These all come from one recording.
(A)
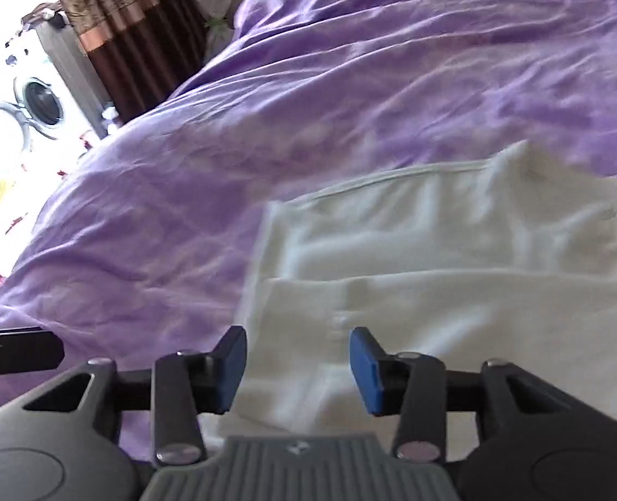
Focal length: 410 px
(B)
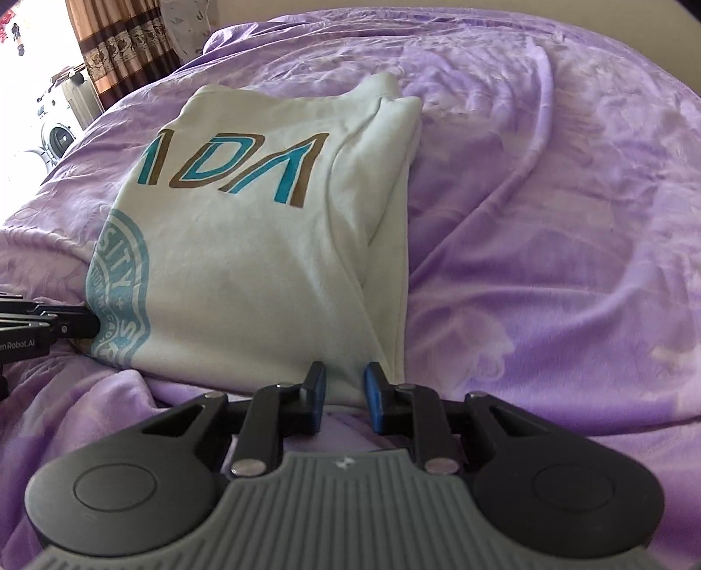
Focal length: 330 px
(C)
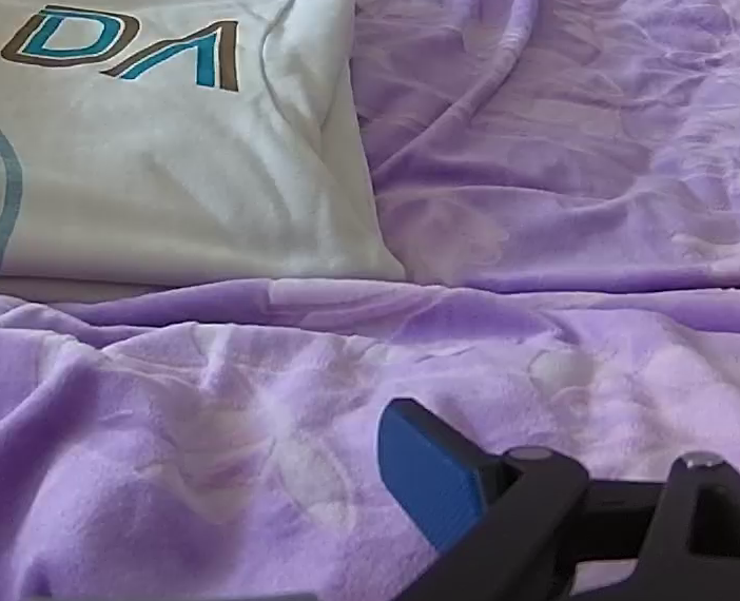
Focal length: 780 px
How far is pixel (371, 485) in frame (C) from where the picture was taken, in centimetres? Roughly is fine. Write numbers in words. eighteen centimetres
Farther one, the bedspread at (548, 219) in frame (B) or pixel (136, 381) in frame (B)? the bedspread at (548, 219) in frame (B)
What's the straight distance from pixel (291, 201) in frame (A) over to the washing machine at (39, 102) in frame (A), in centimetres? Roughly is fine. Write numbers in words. two hundred four centimetres
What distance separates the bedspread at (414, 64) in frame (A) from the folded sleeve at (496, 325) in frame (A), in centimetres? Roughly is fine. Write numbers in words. thirty-two centimetres
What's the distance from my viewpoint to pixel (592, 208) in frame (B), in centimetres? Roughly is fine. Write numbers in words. eighteen centimetres
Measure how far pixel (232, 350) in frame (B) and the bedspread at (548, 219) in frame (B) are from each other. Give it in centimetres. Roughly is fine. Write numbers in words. nineteen centimetres
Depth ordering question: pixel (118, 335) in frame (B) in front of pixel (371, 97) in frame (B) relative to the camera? yep
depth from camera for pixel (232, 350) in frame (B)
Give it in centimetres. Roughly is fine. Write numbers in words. fourteen centimetres
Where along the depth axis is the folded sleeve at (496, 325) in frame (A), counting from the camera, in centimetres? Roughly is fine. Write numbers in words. twenty-four centimetres
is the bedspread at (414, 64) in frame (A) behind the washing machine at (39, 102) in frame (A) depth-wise nope
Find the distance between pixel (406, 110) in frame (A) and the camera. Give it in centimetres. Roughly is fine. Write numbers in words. thirty-nine centimetres
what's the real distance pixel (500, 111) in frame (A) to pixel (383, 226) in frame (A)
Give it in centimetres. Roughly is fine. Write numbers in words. eighteen centimetres
